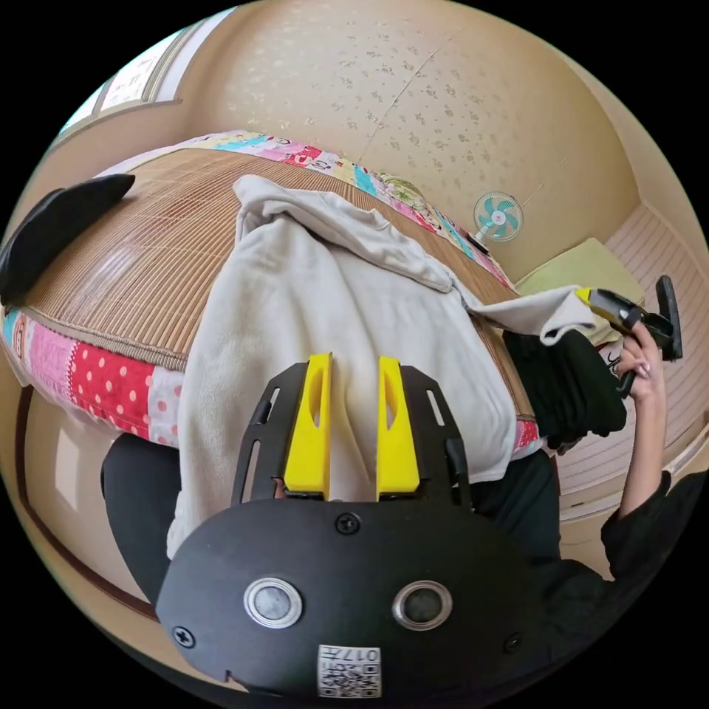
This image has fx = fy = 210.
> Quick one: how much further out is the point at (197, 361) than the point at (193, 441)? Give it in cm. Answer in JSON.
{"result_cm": 2.2}
